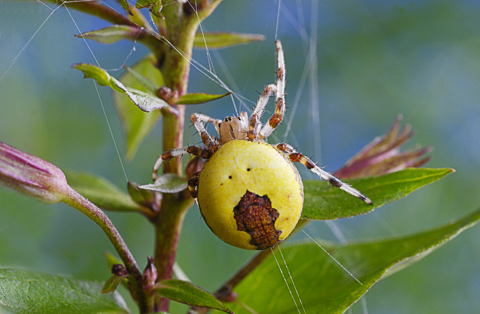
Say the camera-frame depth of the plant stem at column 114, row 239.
The plant stem at column 114, row 239 sits about 6.1cm away.
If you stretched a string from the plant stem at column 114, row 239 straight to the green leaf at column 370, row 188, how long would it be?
My estimate is 3.1cm.
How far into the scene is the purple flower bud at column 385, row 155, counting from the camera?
Approximately 8.3cm.
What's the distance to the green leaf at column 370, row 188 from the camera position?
Approximately 6.9cm.
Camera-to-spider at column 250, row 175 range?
Around 6.4cm.
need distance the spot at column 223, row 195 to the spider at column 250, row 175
Close to 0.4cm.
